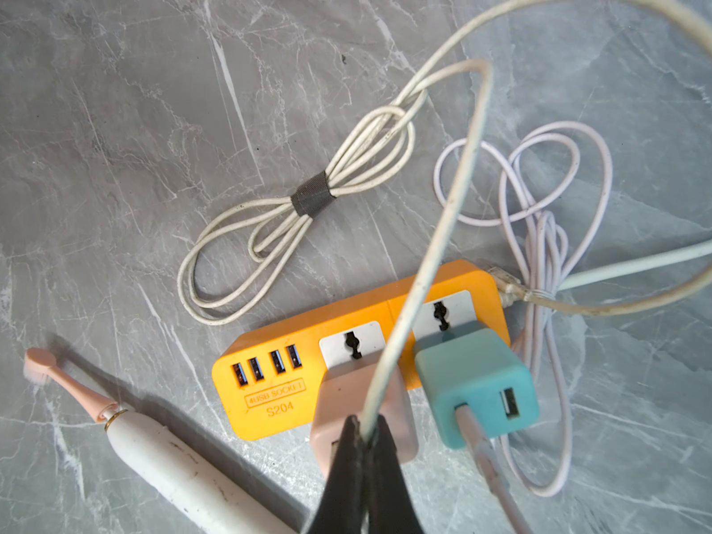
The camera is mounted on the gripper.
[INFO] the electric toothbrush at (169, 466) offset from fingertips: left by 119 mm / down by 96 mm / forward by 46 mm
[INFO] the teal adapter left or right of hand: right
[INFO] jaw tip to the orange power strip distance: 85 mm
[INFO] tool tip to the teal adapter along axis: 22 mm
